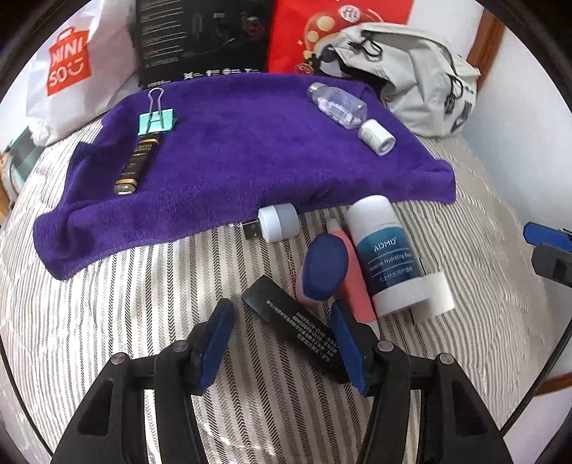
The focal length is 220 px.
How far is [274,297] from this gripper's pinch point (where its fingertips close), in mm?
13

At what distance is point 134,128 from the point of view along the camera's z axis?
0.594 ft

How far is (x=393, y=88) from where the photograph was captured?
22.4 cm

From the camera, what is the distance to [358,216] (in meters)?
0.137

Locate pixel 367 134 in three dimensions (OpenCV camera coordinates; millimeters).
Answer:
(90, -120, 197)

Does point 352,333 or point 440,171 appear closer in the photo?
point 352,333

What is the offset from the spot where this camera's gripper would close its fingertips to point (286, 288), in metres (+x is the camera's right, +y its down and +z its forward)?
(0.002, -0.009, 0.003)

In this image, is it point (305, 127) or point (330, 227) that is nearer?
point (330, 227)

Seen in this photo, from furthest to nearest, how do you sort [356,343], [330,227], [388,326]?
[330,227]
[388,326]
[356,343]

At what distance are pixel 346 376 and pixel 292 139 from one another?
203mm

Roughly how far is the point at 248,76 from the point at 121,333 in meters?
0.301

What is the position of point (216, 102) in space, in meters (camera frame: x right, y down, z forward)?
(-0.082, -0.181, 0.221)

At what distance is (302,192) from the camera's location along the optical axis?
0.137m

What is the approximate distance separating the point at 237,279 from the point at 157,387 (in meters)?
0.086

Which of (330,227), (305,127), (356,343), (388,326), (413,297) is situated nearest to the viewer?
(356,343)

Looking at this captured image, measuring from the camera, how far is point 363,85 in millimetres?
234

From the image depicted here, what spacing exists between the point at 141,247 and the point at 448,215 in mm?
290

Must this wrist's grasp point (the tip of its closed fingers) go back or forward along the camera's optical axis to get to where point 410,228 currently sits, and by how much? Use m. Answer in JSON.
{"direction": "forward", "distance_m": 0.040}

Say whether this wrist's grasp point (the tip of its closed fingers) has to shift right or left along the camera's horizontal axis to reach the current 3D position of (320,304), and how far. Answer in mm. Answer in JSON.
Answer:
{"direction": "right", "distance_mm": 24}

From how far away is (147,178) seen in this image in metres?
0.157

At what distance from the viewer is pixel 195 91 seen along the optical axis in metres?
0.207

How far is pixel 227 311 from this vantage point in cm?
10.5

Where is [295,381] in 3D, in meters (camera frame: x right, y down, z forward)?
(0.007, 0.075, 0.107)

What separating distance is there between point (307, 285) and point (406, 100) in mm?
323

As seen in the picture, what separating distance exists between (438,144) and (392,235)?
1.001ft

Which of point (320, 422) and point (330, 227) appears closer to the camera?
point (320, 422)

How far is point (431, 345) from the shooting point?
0.399 feet
